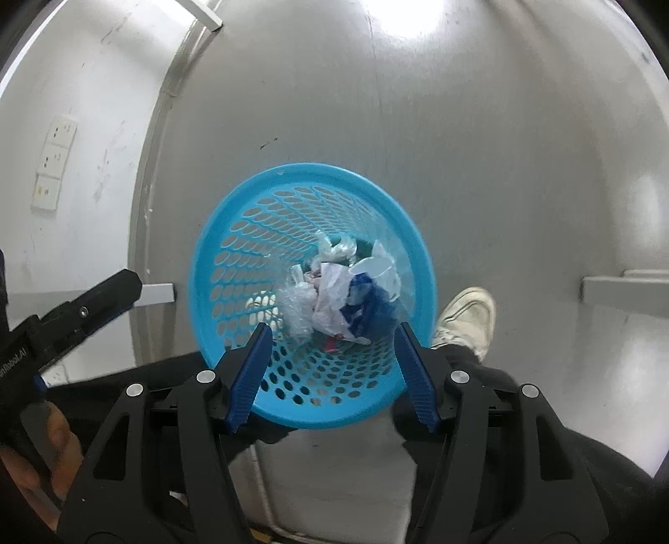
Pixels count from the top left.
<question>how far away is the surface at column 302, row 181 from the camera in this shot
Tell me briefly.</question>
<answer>24.5 centimeters, roughly.</answer>
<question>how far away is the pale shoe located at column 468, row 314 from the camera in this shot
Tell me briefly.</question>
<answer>36.6 centimeters, roughly.</answer>
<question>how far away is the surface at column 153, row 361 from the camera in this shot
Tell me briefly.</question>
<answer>65.3 centimeters, roughly.</answer>
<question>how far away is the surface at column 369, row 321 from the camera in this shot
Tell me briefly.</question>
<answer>31.5 centimeters, roughly.</answer>
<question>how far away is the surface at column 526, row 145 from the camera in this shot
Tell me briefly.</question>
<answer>36.9 centimeters, roughly.</answer>
